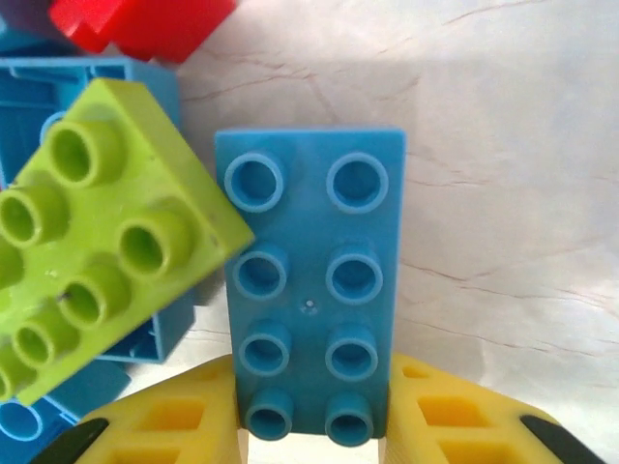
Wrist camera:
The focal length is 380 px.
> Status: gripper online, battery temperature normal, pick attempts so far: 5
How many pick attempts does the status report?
5 pick attempts
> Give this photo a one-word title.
Bricks
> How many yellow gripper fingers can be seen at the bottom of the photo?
There are two yellow gripper fingers.
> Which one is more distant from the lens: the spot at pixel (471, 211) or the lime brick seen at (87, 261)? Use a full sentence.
Of the spot at pixel (471, 211) and the lime brick seen at (87, 261), the one farther from the camera is the spot at pixel (471, 211).
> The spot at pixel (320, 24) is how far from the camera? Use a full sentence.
The depth at the spot at pixel (320, 24) is 8.3 centimetres.
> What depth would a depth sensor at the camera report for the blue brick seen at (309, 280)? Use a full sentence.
From where the picture was taken, the blue brick seen at (309, 280) is about 6.8 centimetres away.
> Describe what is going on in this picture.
Colourful toy building bricks lie on a pale, veined surface, most of them grouped on the left. Two yellow gripper fingers reach in from the bottom, on either side of one of the bricks.
